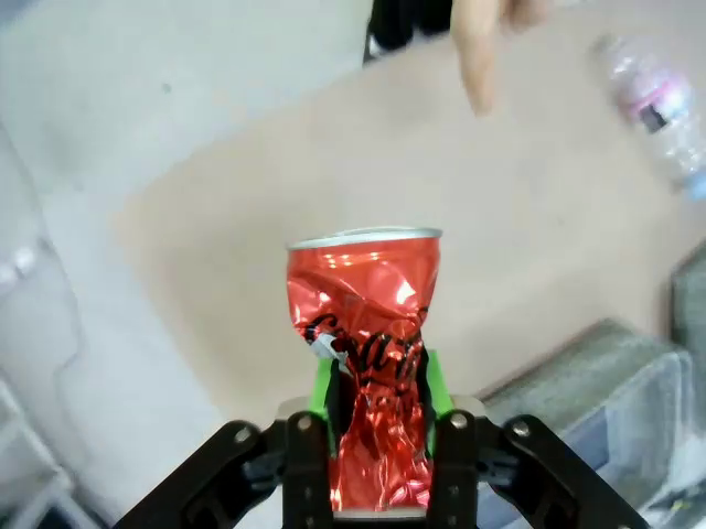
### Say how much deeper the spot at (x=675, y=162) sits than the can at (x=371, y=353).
15.8 cm.

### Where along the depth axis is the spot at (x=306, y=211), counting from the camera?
27.3 cm.

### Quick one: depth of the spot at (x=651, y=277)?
31.9 cm.

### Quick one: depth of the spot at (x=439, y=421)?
11.1 cm.

